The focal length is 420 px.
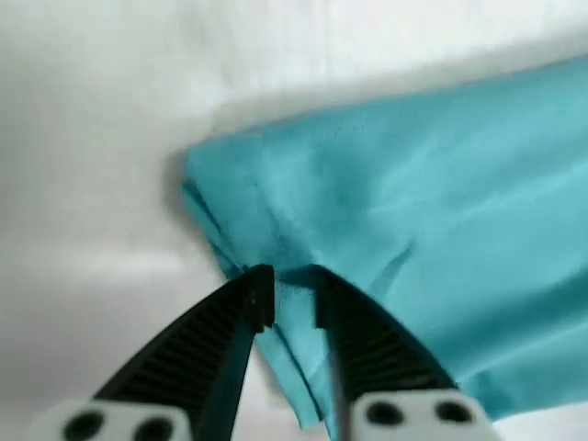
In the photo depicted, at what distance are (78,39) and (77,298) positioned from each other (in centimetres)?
8.9

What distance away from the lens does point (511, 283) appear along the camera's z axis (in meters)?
0.169

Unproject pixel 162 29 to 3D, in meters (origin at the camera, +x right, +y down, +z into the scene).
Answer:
(-0.032, -0.049, 0.110)

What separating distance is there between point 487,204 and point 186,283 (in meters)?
0.110

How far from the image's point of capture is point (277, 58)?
0.118 metres

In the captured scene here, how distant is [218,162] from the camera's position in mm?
127

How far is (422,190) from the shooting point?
0.450 feet

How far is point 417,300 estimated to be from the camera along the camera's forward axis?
0.164 meters

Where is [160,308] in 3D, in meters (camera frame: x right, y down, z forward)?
(-0.047, 0.035, 0.159)

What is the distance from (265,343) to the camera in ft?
0.529

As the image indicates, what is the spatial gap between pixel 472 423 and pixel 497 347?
12.5cm

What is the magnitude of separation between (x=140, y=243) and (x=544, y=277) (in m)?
0.157

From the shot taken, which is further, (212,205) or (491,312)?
(491,312)

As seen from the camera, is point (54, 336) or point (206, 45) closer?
point (206, 45)

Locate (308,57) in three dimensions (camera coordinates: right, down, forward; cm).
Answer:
(0.7, -4.5, 12.0)

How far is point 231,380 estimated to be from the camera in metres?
0.098

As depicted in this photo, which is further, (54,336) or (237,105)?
(54,336)

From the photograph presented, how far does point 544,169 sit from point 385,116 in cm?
5.8

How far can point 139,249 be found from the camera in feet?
0.471

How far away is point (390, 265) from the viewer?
153mm
